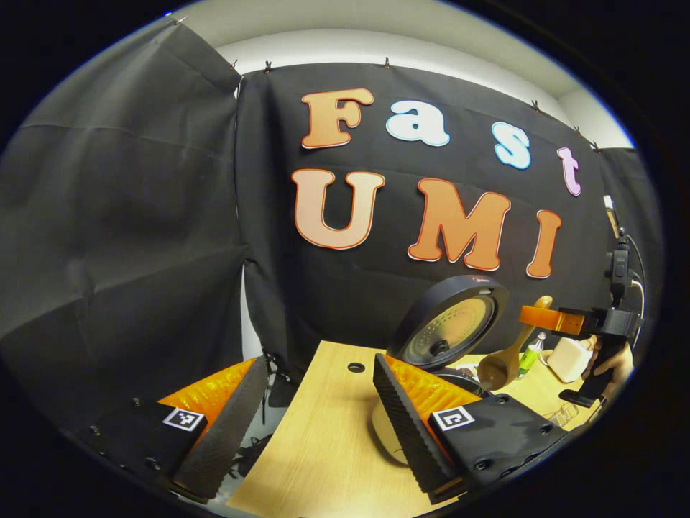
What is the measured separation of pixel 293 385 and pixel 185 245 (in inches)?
43.22

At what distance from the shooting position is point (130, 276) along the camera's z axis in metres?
0.349

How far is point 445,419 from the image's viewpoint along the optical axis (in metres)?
0.064

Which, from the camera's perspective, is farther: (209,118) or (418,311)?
(209,118)

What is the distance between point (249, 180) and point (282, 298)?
0.610 m

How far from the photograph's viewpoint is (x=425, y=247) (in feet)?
2.536

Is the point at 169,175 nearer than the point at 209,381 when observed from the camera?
No

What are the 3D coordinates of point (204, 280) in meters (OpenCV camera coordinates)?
(-0.457, 0.079, 0.646)

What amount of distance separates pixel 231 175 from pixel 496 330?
51.84 inches

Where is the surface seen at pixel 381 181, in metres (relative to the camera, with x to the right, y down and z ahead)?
(0.131, -0.303, 0.749)

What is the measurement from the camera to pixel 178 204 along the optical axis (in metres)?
0.512

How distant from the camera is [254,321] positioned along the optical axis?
0.984 meters

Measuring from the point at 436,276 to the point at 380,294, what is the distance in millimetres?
224

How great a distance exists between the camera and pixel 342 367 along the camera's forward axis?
2.206ft

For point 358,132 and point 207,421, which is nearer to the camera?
point 207,421

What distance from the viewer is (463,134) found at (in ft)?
2.176

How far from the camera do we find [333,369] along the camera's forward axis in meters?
0.658
